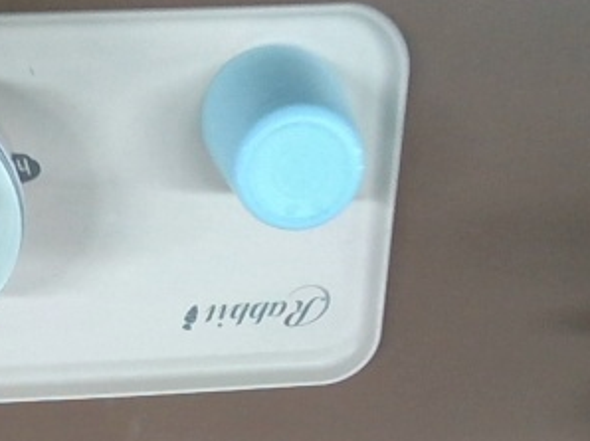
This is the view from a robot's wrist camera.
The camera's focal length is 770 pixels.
Point (x=341, y=64) appears at a camera distance of 40.3 cm.
By my estimate, point (x=319, y=430) is 49.5 cm from the camera.
In this image, the depth of point (x=549, y=281) is roughly 48.0 cm.
Of point (x=165, y=84) and point (x=499, y=262), the camera is farther from point (x=499, y=262).
